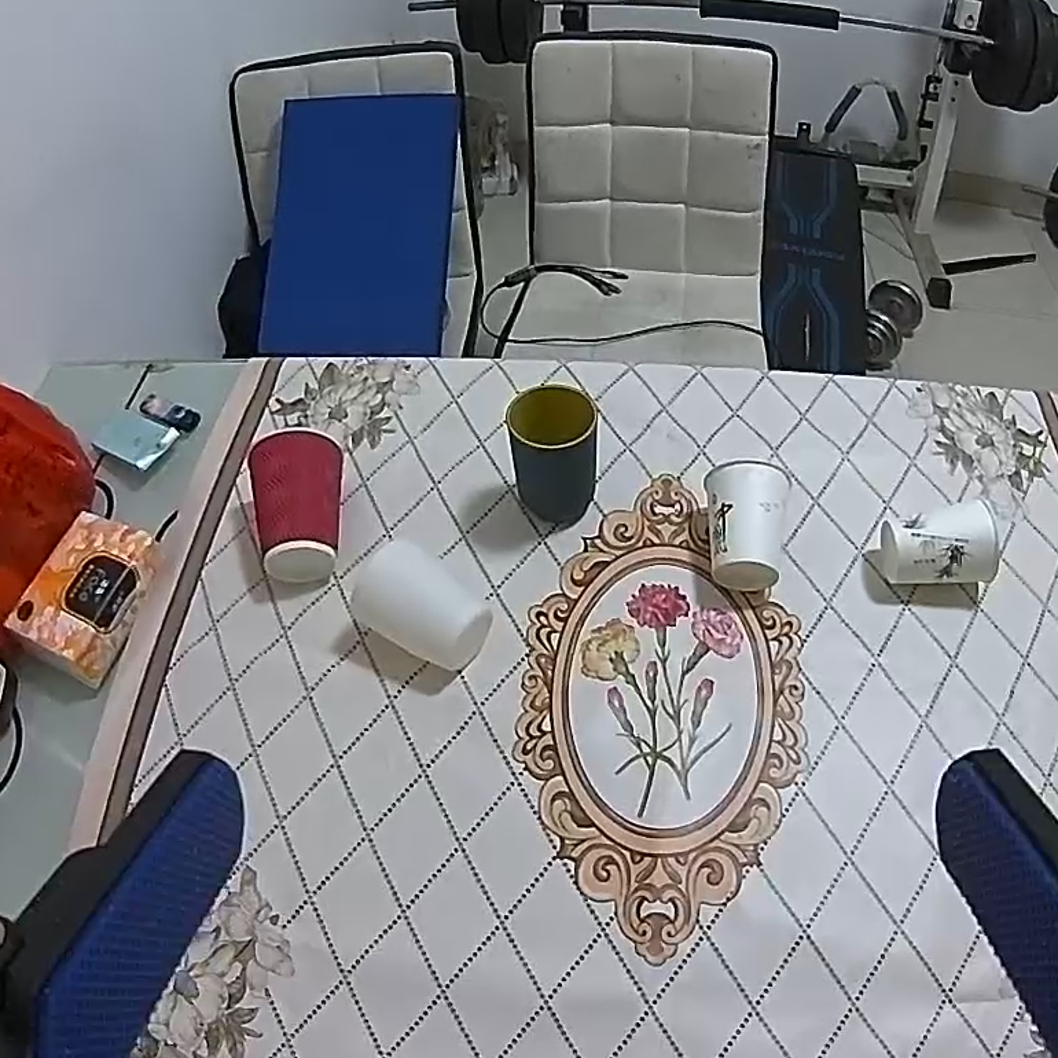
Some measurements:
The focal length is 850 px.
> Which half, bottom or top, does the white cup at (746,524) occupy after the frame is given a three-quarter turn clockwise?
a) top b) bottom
a) top
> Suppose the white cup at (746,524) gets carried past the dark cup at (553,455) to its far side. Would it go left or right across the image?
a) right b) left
b) left
